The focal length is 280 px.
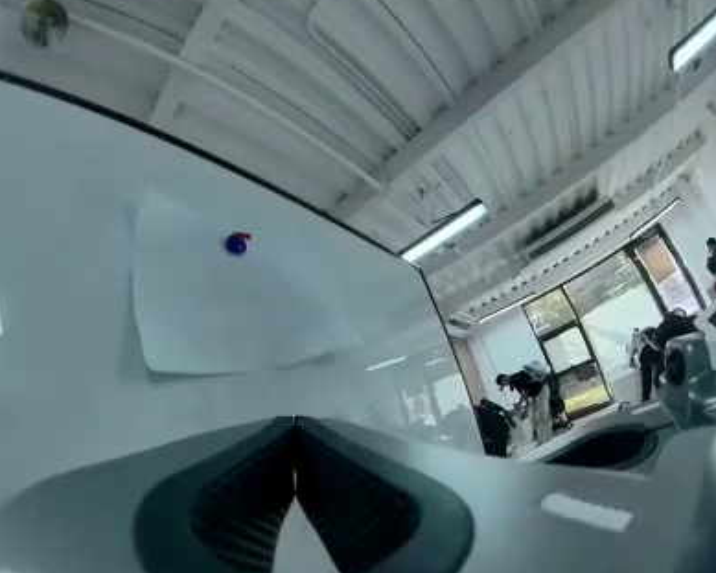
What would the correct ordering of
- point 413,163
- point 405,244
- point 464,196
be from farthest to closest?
point 405,244 > point 464,196 > point 413,163

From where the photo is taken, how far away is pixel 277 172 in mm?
1741

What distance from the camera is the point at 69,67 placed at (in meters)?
0.646

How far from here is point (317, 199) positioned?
2091 mm

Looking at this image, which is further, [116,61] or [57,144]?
[116,61]

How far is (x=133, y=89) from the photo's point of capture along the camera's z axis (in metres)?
0.920

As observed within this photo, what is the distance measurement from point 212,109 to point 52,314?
61.57 inches

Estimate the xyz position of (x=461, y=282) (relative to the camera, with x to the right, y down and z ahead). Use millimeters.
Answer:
(1599, -53, 4352)

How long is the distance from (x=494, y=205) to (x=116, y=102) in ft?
10.647

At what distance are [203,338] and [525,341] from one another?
637.6cm

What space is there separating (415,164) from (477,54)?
80.1cm

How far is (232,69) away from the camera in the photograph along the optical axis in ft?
3.529

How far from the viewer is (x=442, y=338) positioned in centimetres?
79.5

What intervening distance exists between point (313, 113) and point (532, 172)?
7.302 ft

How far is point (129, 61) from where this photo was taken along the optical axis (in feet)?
2.642

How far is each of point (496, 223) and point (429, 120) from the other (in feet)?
5.561

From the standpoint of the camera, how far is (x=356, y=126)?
162.0cm

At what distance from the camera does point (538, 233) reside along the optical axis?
364.0 centimetres

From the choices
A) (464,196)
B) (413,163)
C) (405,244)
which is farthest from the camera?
(405,244)

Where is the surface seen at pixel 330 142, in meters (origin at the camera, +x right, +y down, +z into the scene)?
(-0.148, -0.924, 1.671)

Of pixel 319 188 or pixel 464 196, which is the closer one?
pixel 319 188

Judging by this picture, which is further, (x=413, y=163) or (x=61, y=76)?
(x=413, y=163)

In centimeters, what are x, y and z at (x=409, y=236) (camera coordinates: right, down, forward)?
(53.8, -50.8, 289.9)
